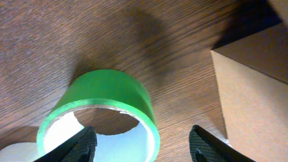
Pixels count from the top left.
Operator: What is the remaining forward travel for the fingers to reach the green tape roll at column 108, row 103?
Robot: 0.7 cm.
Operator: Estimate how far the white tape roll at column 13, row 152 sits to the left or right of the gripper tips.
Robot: 14.1 cm left.
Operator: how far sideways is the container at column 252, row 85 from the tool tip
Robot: 6.8 cm right.
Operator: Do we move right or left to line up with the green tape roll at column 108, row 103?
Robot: Left.
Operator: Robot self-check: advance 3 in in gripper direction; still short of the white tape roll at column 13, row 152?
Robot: No.
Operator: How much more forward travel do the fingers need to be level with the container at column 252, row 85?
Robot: 0.9 cm.
